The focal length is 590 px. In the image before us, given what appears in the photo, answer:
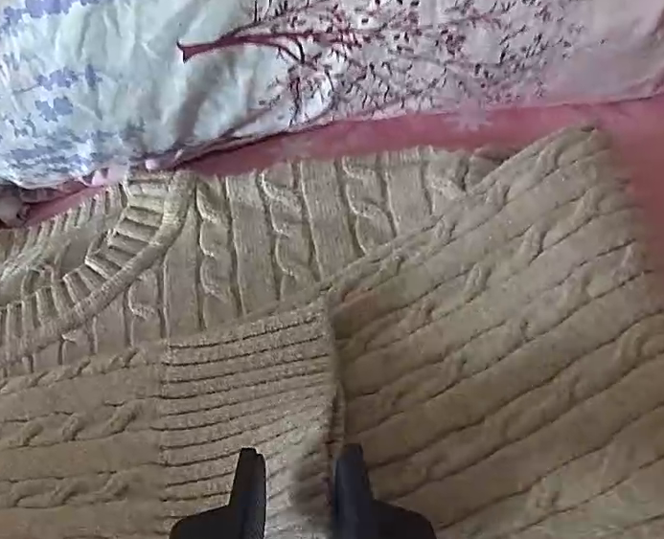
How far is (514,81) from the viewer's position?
0.20m

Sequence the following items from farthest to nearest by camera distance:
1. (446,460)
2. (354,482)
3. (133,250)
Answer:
1. (133,250)
2. (446,460)
3. (354,482)

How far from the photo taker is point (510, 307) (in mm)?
151

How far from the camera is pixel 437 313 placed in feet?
0.53

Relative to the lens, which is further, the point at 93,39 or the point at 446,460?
the point at 93,39

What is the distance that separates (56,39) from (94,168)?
0.222 ft

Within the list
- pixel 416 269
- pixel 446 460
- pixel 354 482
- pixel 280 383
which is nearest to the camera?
pixel 354 482

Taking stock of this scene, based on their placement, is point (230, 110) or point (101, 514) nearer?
point (101, 514)

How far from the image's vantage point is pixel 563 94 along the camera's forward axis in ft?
0.69

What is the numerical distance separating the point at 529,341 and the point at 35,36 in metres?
0.20

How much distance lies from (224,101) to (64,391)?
120 millimetres

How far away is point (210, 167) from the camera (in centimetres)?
23.8

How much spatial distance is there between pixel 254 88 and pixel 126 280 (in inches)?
3.40

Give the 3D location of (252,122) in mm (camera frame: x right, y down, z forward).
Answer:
(-31, -58, 225)

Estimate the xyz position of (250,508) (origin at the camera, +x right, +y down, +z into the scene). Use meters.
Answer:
(-0.014, 0.042, 0.097)

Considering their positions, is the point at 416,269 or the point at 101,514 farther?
the point at 416,269

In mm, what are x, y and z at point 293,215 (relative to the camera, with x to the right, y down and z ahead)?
(-14, -19, 209)

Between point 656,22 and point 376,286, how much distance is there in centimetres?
14.4

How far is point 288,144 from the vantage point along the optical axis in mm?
236

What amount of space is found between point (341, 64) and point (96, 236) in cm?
12.6

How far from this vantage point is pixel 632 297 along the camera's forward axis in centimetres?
13.5

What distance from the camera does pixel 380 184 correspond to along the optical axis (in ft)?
0.68

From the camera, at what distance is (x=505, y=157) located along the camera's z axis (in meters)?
0.20
